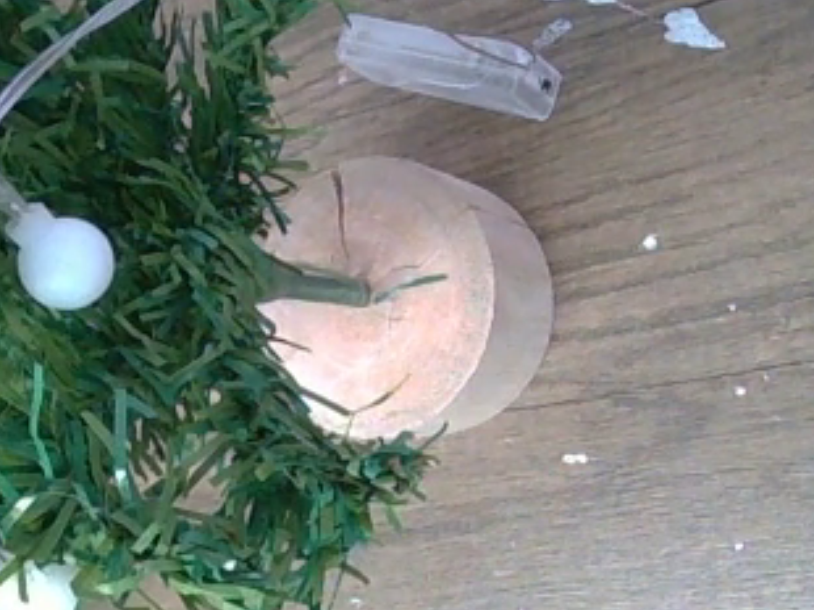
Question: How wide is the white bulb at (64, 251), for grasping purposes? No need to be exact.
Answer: 2 cm

